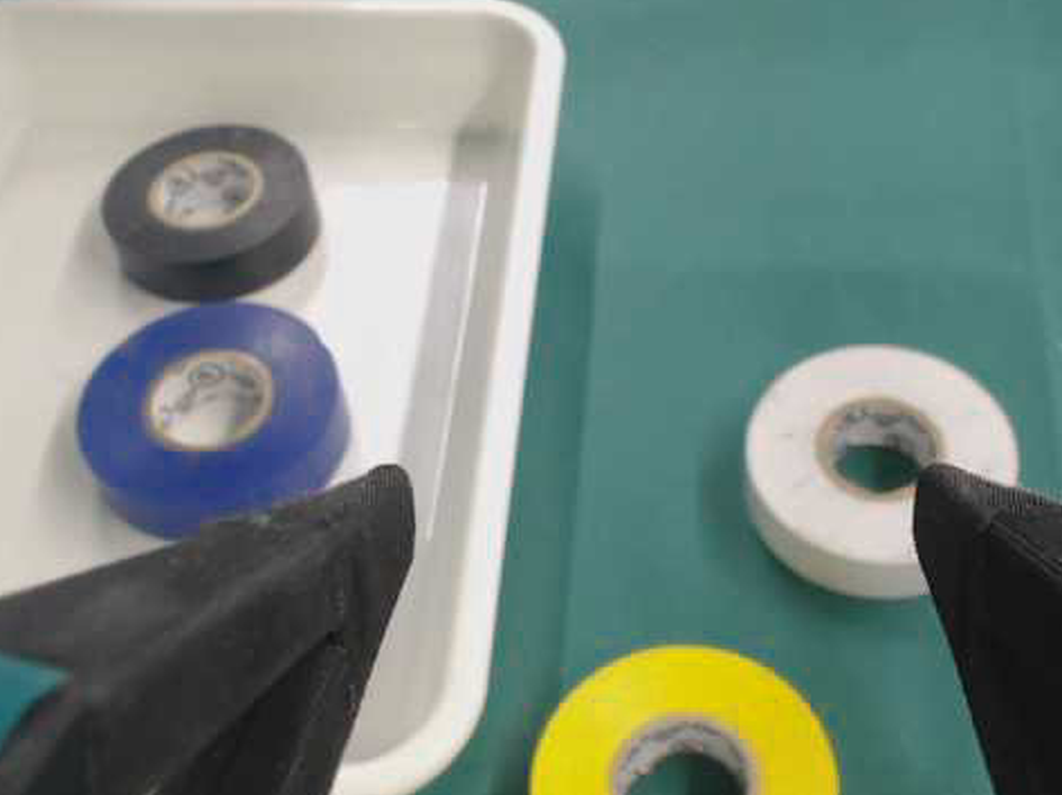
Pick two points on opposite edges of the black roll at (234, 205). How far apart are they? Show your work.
Actual size ≈ 6.5 cm
Opposite edges: (114, 245), (308, 181)
Size in the image = √((308 - 114)² + (245 - 181)²) = 204 px
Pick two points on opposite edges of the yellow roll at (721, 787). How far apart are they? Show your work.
Actual size ≈ 7.4 cm
Opposite edges: (531, 787), (838, 787)
Size in the image = 838 - 531 = 307 px
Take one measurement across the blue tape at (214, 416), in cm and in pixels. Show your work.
Actual size ≈ 7.3 cm
Opposite edges: (85, 455), (335, 372)
Size in the image = √((335 - 85)² + (455 - 372)²) = 263 px
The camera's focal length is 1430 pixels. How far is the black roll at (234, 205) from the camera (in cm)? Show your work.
Distance = focal length · actual size / size in the image = 1430 · 6.5 / 204 = 45.6 cm
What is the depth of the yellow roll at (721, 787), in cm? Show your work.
Distance = focal length · actual size / size in the image = 1430 · 7.4 / 307 = 34.5 cm
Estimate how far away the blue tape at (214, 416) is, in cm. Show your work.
Distance = focal length · actual size / size in the image = 1430 · 7.3 / 263 = 39.7 cm
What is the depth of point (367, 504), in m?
0.146
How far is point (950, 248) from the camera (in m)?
0.478
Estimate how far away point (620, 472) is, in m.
0.426
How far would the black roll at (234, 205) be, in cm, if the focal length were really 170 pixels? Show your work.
Distance = focal length · actual size / size in the image = 170 · 6.5 / 204 = 5.4 cm
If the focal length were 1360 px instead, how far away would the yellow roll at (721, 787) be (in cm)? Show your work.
Distance = focal length · actual size / size in the image = 1360 · 7.4 / 307 = 32.8 cm
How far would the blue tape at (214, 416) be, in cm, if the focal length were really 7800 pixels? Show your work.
Distance = focal length · actual size / size in the image = 7800 · 7.3 / 263 = 216.5 cm
